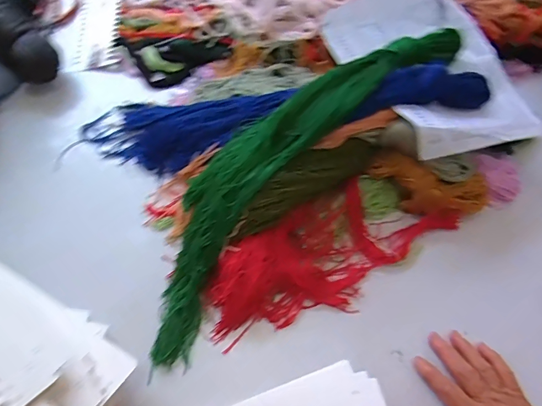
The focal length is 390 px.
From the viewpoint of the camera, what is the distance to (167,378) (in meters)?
0.430

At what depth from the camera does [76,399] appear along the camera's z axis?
326mm

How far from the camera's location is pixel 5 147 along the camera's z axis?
565 mm

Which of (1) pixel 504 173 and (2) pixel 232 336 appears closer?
(2) pixel 232 336

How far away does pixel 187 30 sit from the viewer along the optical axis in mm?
632

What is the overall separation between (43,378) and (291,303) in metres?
0.260

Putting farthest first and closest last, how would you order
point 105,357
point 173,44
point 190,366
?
1. point 173,44
2. point 190,366
3. point 105,357

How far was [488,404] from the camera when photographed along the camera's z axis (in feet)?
1.287

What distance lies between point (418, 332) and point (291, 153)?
0.851 feet

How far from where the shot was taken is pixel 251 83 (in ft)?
1.833

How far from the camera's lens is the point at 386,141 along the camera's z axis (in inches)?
19.00

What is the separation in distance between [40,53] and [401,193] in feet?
1.820

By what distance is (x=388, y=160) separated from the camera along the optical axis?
497 millimetres

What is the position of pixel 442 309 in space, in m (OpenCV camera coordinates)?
(0.211, 0.131, 0.479)

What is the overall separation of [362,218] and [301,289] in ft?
0.416

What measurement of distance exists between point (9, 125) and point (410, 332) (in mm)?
628

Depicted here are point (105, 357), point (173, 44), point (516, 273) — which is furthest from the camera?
point (173, 44)

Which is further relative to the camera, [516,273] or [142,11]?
[142,11]

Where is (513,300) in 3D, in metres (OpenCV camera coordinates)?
(0.300, 0.120, 0.481)

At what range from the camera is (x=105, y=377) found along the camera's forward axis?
37.4 cm

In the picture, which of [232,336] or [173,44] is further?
[173,44]

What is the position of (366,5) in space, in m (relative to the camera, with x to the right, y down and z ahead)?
(0.145, -0.300, 0.593)

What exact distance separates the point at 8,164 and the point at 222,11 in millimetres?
398
